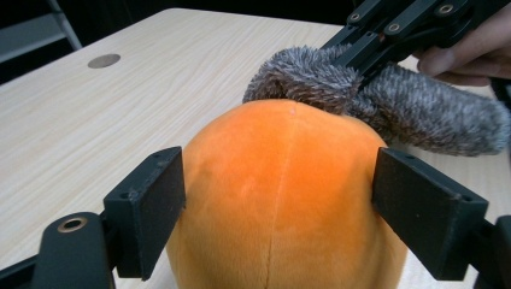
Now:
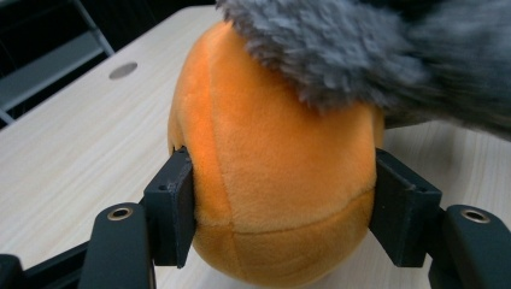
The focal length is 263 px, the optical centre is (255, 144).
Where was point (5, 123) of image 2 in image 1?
out of view
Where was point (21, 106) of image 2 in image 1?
out of view
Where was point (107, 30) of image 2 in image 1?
[73, 17]
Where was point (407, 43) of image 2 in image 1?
moved
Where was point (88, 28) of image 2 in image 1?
[51, 11]
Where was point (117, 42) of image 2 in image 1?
[83, 31]
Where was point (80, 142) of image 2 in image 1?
[55, 129]
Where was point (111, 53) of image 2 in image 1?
[75, 41]
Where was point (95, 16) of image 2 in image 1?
out of view
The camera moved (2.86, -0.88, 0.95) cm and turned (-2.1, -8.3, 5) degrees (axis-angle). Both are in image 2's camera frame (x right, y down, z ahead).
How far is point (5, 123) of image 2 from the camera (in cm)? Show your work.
Same point in image 1: out of view, so can't triangulate
Depth ≈ 154.2 cm
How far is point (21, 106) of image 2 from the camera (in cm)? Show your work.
Same point in image 1: out of view, so can't triangulate
Depth ≈ 163.0 cm
